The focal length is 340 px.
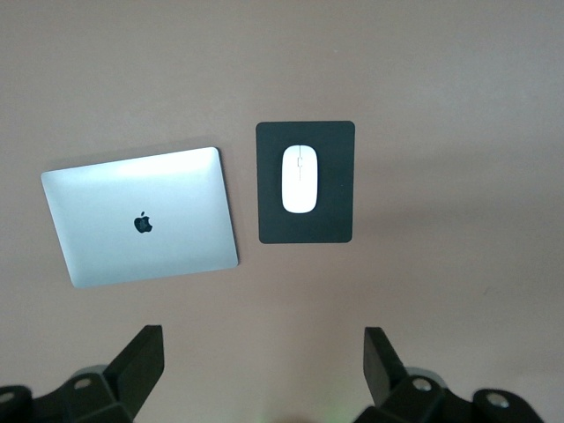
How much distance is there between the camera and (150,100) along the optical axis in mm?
555

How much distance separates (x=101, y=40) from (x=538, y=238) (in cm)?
81.9

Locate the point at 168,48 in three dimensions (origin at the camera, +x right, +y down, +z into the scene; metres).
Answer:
(-0.184, -0.264, 0.539)

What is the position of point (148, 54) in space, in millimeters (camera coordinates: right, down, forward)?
(-217, -257, 540)

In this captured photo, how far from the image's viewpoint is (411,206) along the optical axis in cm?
59.8

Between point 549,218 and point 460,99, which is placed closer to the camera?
point 460,99

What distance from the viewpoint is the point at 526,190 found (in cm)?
59.5

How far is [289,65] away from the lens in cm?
54.7

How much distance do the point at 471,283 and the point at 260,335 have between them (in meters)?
0.406

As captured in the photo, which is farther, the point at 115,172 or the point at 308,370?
the point at 308,370

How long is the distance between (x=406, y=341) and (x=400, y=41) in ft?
1.754

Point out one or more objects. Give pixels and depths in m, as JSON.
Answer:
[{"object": "laptop", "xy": [142, 216], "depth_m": 0.588}, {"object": "mouse", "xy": [300, 179], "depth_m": 0.567}]

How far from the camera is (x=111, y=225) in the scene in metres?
0.591

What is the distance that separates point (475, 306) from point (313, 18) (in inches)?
23.07

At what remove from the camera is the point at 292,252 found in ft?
2.014

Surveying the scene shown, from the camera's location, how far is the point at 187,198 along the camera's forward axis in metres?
0.583

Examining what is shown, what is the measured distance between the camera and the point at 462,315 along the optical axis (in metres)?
0.645
